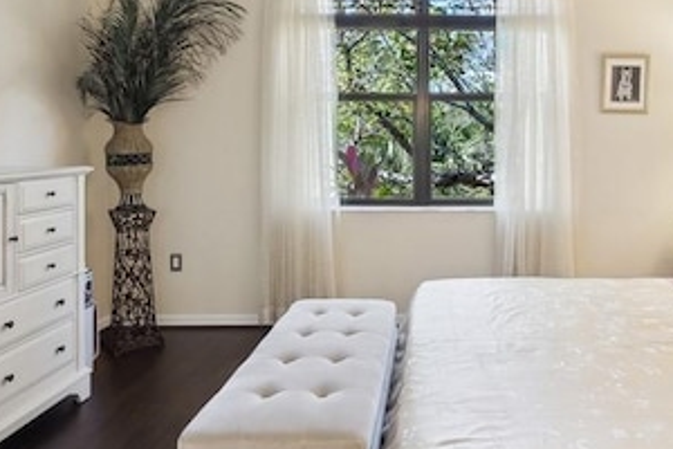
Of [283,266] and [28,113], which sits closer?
[28,113]

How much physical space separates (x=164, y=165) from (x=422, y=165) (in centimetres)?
175

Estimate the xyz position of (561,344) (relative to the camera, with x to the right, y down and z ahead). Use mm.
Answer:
(749, 386, 2107)

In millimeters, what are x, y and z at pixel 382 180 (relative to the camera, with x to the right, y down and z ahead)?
(331, -321, 4408)

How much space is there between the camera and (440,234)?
14.0ft

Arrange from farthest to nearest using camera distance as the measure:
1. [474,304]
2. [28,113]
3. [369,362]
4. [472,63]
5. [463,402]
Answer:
[472,63], [28,113], [474,304], [369,362], [463,402]

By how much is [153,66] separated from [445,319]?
2.37 meters

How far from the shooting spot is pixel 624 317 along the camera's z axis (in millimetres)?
2386

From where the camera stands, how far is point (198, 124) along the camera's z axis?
4.29m

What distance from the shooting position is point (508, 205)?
4.07 m

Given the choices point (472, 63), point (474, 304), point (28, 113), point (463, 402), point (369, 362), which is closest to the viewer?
point (463, 402)

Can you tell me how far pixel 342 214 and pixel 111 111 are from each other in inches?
62.5

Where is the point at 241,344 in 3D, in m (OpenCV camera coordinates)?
(-0.57, 0.71, 4.08)

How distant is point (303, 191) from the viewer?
417cm

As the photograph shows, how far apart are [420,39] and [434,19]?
0.54 feet

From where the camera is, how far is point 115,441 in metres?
2.89

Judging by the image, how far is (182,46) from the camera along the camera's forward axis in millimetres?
3889

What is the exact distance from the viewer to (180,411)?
316 cm

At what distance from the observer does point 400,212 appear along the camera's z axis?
4286 millimetres

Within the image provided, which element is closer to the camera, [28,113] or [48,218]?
[48,218]

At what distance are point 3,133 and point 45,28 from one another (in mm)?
723

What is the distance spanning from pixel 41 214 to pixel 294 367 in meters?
1.49

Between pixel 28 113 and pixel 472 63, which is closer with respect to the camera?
pixel 28 113
